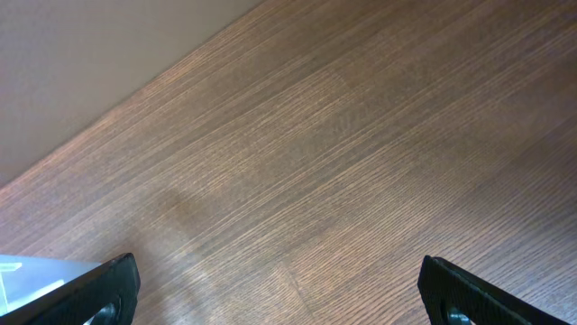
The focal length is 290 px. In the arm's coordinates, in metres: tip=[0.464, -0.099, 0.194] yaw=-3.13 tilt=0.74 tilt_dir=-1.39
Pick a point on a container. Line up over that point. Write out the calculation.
Container: at (18, 272)
Going straight down, the gripper lands at: (319, 257)
Offset right in the image ≈ -0.344 m
Offset up in the image ≈ -0.018 m
Image right, in the arm's axes = (cos(yaw), sin(yaw)) = (cos(-3.13), sin(-3.13)) = (-1.000, -0.012)
Image up, in the arm's axes = (-sin(yaw), cos(yaw)) = (0.012, -1.000)
Move = offset right × image right + offset up × image up = -0.344 × (-1.000, -0.012) + (-0.018) × (0.012, -1.000) = (0.344, 0.022) m
Goal = tip + move = (0.464, -0.099) + (0.344, 0.022) = (0.808, -0.077) m
Length of the move = √(0.344² + 0.022²) = 0.345 m
Lined up to begin with (within 0.02 m)? 0.345 ≥ 0.02, so no
